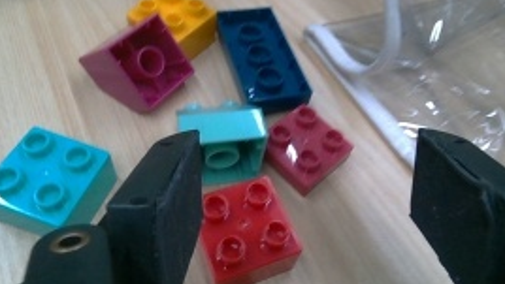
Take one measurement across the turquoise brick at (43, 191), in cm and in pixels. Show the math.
Actual size ≈ 3.3 cm
Opposite edges: (30, 229), (63, 137)
Size in the image = √((63 - 30)² + (229 - 137)²) = 98 px
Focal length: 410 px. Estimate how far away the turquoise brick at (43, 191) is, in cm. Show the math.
Depth = focal length · actual size / size in the image = 410 · 3.3 / 98 = 13.8 cm
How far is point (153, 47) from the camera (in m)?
0.181
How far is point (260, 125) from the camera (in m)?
0.152
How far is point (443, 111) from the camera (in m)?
0.213
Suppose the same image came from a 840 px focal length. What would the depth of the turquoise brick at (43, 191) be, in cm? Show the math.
Depth = focal length · actual size / size in the image = 840 · 3.3 / 98 = 28.3 cm
